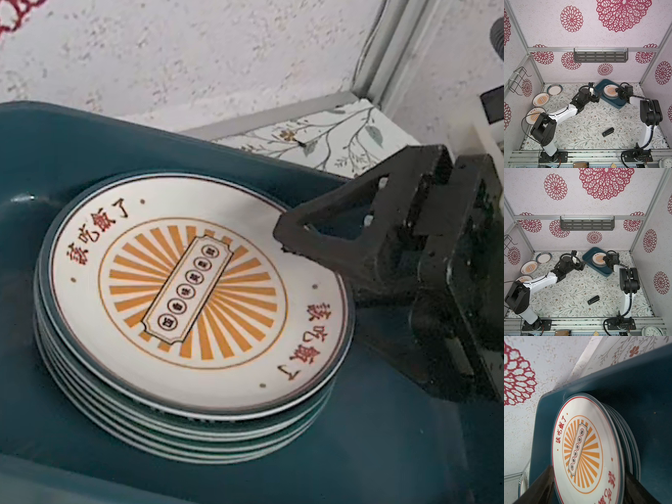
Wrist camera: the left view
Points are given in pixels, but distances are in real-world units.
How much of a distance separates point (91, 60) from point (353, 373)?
0.291 metres

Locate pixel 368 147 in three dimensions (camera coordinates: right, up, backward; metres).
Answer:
(0.100, 0.090, -0.661)

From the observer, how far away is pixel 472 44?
2.315 ft

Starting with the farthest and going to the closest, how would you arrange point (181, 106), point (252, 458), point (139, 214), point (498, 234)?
point (181, 106)
point (139, 214)
point (252, 458)
point (498, 234)

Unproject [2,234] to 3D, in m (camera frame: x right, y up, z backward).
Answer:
(-0.166, 0.011, -0.429)

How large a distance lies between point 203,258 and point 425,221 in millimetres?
149

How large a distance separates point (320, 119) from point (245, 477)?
38.0 cm

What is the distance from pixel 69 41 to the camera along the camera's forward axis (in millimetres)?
495

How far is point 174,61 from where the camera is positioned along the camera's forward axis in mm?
579

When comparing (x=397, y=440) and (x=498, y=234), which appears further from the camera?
(x=397, y=440)

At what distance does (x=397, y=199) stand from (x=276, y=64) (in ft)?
1.269

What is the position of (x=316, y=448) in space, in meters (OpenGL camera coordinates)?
(0.033, -0.105, -0.401)

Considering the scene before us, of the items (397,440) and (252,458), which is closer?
(252,458)

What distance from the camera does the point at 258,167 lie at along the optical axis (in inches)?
18.29

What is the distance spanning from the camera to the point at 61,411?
14.17 inches

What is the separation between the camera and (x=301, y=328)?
39.7 centimetres

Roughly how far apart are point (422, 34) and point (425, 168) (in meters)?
0.445

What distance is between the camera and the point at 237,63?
635 mm

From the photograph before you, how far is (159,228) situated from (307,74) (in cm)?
35.1

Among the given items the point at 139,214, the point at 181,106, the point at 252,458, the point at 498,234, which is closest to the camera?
the point at 498,234

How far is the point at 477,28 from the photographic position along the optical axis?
2.295 ft

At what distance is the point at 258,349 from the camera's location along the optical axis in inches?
14.83
